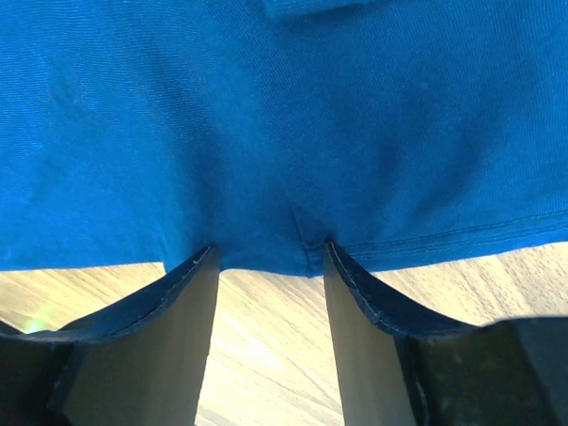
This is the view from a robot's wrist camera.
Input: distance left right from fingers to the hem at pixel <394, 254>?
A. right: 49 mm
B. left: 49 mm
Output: A
